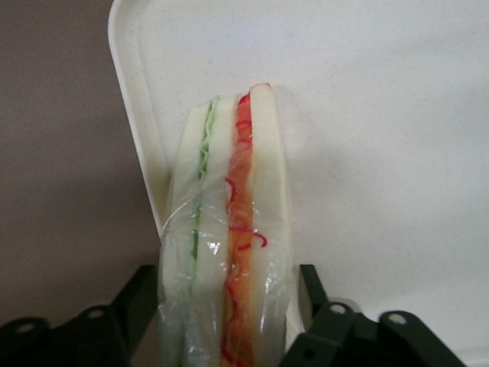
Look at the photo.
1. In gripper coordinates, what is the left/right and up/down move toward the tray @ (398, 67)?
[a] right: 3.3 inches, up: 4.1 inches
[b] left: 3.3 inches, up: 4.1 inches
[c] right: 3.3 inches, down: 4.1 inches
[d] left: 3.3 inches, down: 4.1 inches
[a]
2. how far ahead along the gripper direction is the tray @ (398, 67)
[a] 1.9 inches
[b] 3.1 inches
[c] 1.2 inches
[c]
